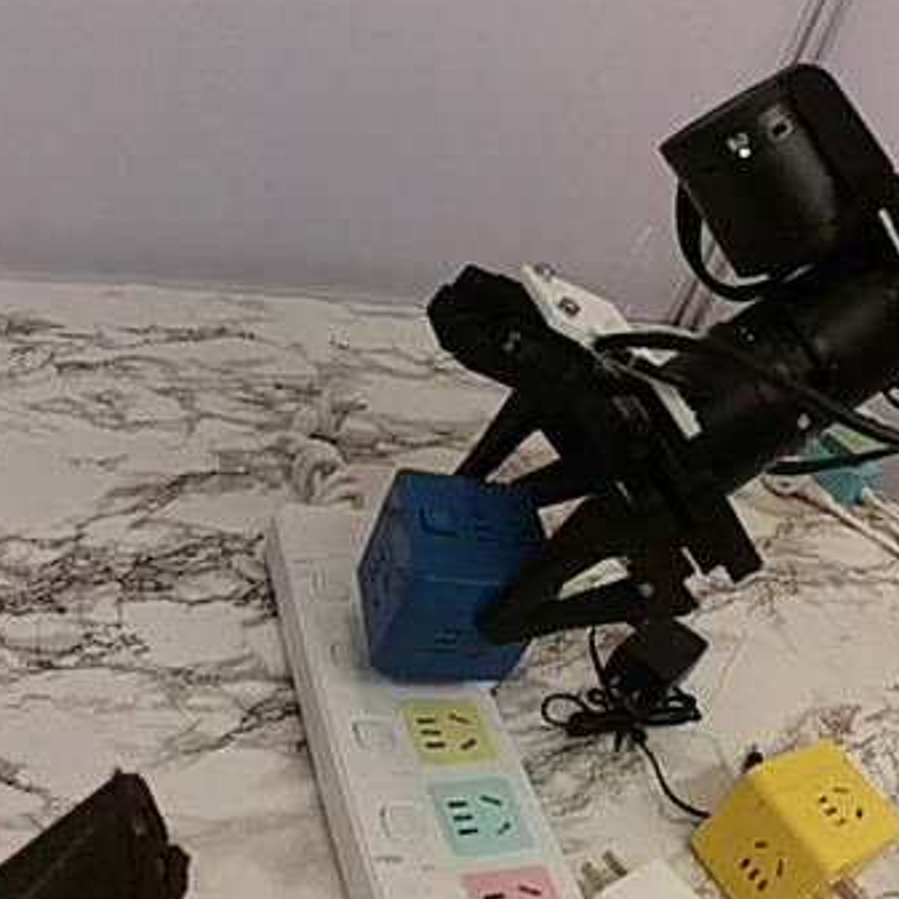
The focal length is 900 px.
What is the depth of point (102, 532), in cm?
40.0
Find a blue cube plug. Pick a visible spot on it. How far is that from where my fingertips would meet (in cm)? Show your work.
Where the fingertips would meet: pixel (545, 832), depth: about 9.3 cm
Blue cube plug: pixel (452, 540), depth: about 32.6 cm
Forward = object depth - fingertip depth = 32.6 - 9.3 = 23.3 cm
Right of the fingertips: about -3.2 cm
Down from the fingertips: about 1.1 cm
Straight-line distance = sqrt(forward^2 + right^2 + down^2) = sqrt(23.3^2 + (-3.2)^2 + 1.1^2) = 23.5 cm
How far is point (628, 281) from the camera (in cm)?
97.2
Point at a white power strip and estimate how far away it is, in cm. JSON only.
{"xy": [462, 894], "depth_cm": 27.5}
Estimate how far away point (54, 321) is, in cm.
54.3
